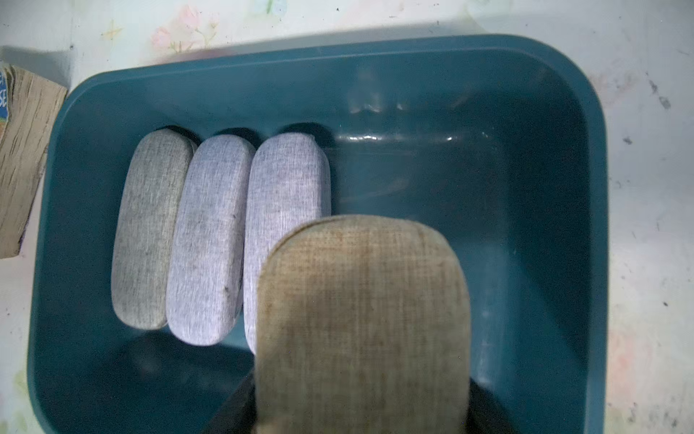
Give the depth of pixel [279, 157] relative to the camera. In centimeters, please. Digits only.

18

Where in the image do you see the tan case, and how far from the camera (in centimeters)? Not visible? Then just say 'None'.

[360, 300], 6 centimetres

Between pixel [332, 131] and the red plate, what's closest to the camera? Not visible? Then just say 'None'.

None

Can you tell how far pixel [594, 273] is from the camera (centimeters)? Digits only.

11

